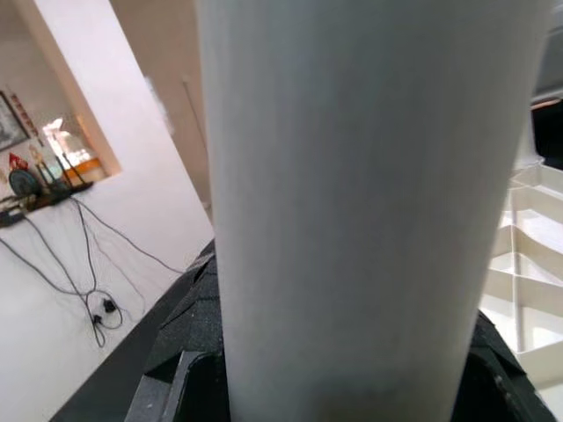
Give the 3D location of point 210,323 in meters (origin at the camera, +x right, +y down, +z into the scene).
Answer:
(-0.013, 0.022, 0.066)

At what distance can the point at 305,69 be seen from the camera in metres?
0.043

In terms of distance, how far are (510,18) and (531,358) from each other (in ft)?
1.009

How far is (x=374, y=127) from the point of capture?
43 mm

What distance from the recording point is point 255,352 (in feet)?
0.182

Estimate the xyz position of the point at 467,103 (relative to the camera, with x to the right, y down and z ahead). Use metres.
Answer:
(0.023, -0.013, 0.044)

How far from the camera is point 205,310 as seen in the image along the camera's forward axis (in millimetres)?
69

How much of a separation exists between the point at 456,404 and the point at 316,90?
6.3cm

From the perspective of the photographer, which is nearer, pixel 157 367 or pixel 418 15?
pixel 418 15

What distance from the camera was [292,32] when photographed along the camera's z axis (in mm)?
42

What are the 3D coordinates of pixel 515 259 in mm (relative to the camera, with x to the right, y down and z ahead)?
(254, 57, 381)

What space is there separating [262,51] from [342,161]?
17mm

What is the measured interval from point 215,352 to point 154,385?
11 mm

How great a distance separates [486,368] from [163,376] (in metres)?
0.057

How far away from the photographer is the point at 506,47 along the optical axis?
0.043 meters

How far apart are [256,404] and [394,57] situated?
55 mm

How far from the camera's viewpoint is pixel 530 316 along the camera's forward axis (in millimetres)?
306

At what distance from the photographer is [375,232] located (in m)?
0.048

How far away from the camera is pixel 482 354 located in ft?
0.216
